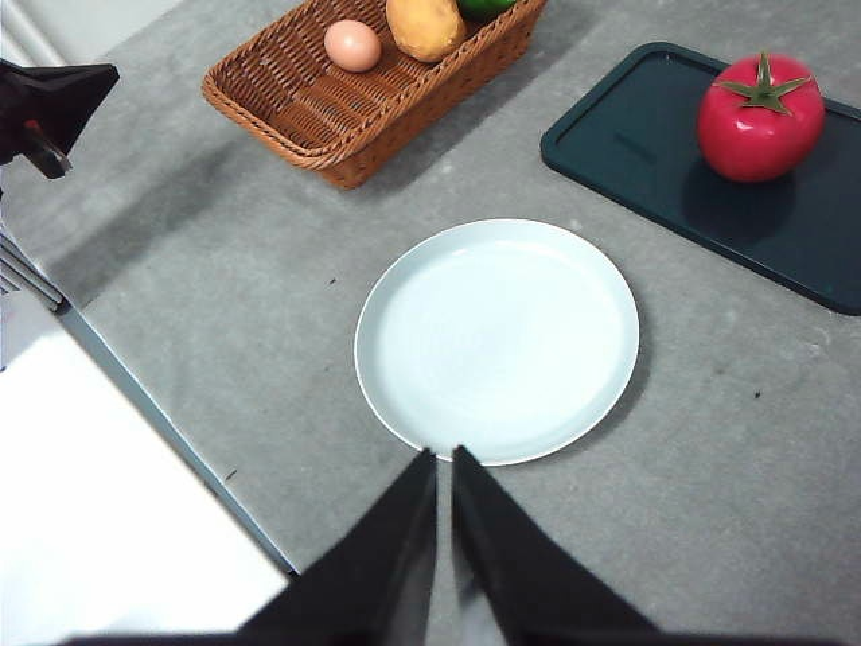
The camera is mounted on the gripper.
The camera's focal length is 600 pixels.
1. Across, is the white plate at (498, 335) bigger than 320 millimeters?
no
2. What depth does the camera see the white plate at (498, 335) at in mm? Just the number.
406
